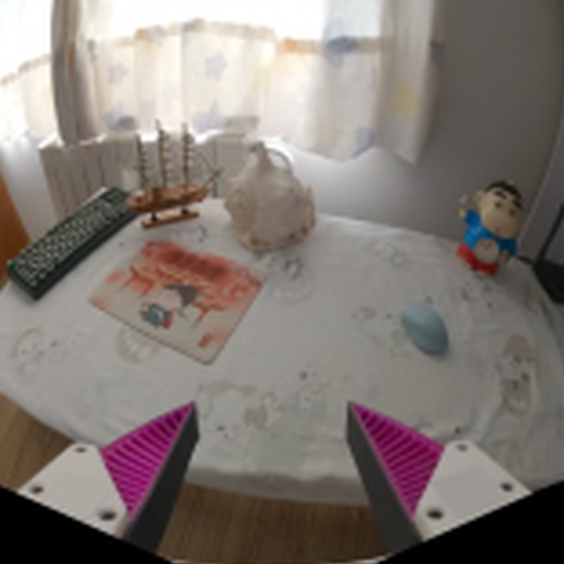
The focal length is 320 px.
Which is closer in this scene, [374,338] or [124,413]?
[124,413]

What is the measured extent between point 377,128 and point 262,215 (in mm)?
459

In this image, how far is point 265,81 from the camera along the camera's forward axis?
0.725 m

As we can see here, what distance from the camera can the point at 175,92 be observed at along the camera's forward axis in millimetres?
739

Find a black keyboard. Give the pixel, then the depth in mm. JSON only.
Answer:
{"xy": [70, 240], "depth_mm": 530}

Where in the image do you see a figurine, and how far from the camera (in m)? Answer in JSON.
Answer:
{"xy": [497, 229], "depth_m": 0.537}

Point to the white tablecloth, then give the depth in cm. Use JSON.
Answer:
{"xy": [323, 338], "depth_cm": 47.8}

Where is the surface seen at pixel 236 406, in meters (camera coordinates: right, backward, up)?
(-0.057, -0.382, -0.160)

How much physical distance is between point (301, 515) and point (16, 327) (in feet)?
3.332

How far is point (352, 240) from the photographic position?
26.55 inches

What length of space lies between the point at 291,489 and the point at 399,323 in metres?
0.322

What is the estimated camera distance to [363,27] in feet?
1.706

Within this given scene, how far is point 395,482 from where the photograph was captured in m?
0.083

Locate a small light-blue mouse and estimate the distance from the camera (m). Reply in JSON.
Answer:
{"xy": [424, 330], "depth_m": 0.465}

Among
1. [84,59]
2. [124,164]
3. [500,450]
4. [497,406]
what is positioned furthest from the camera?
[124,164]

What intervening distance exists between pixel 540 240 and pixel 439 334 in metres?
0.762

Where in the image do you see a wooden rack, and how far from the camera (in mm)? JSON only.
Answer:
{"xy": [171, 168], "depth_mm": 581}

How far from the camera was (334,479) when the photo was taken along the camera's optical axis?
321 millimetres

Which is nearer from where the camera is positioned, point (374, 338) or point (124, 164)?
point (374, 338)

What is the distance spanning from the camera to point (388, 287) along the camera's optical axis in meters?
0.575

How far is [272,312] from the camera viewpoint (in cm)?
50.6

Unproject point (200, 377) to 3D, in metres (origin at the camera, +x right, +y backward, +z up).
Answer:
(-0.110, -0.407, -0.130)
